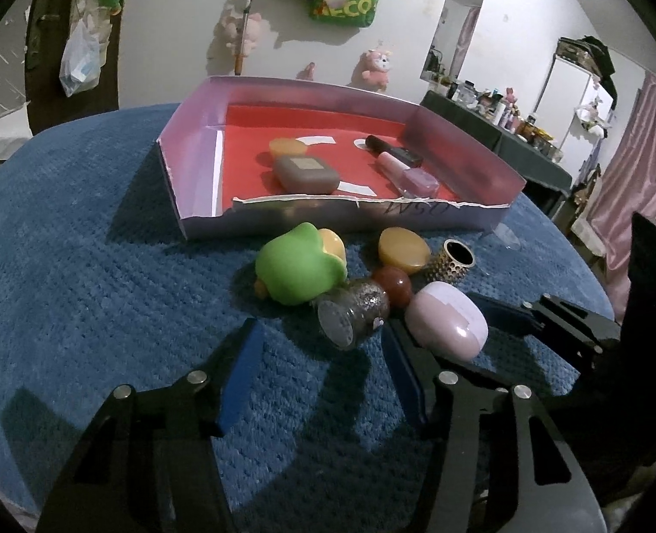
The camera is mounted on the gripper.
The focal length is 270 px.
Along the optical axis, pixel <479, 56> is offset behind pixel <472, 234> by 937 mm.
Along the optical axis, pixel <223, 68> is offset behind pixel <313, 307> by 877 mm.
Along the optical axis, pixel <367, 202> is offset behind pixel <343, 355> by 27 mm.
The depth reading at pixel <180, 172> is 144 mm.
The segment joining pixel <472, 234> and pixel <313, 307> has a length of 193 mm.
